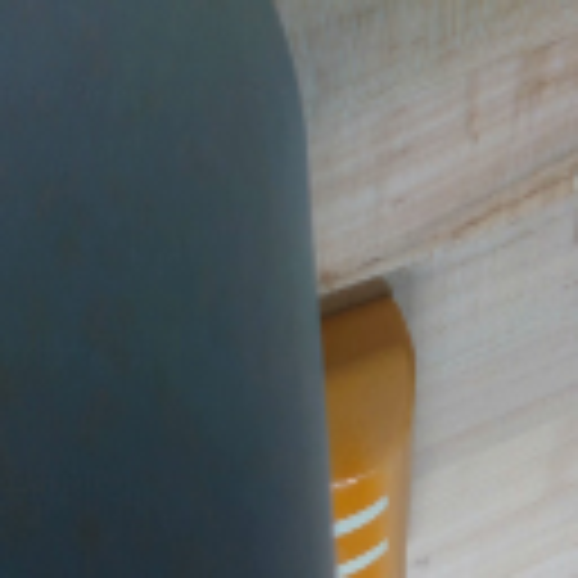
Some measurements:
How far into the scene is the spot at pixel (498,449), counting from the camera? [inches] 7.8
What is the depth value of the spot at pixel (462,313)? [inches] 6.3
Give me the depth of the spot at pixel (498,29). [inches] 4.9
